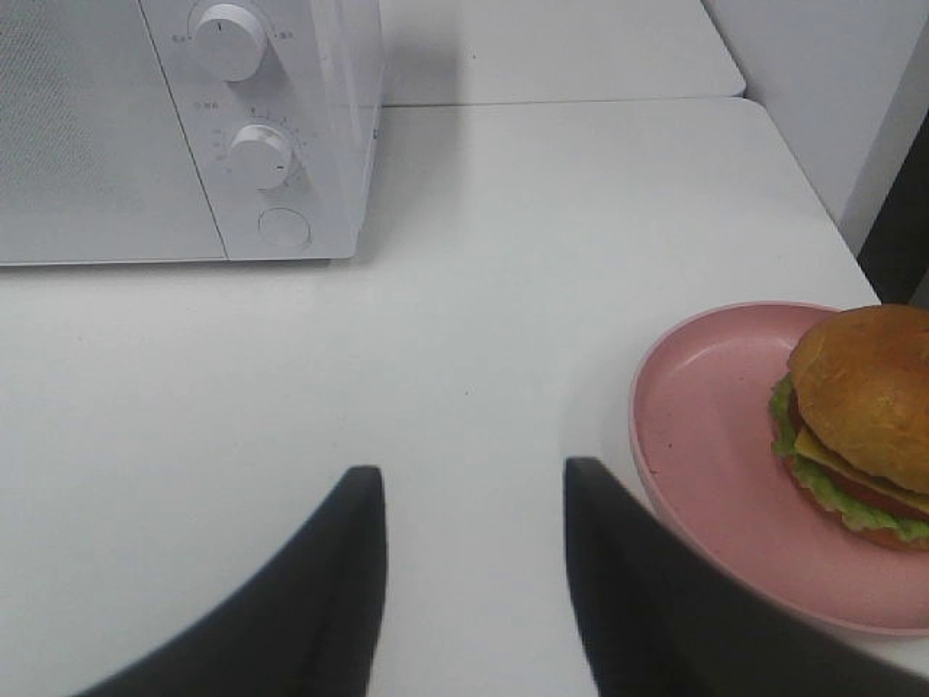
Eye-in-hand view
> What lateral offset do the fingertips have to make up to be aligned with the pink plate at (x=727, y=481)?
A. left 14.8 centimetres
B. right 14.8 centimetres
B
> how far is the pink plate at (x=727, y=481) in front of gripper along the direction its pointing
A. 23.5 centimetres
B. 41.1 centimetres
A
